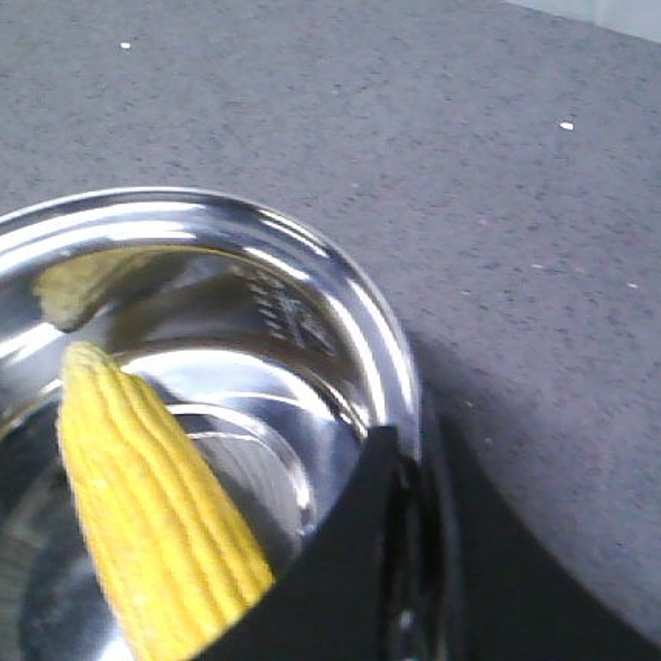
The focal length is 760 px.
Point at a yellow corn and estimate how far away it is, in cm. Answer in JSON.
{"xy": [181, 567], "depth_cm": 25.4}
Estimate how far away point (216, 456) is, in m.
0.29
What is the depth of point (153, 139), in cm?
52.5
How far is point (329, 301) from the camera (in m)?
0.24
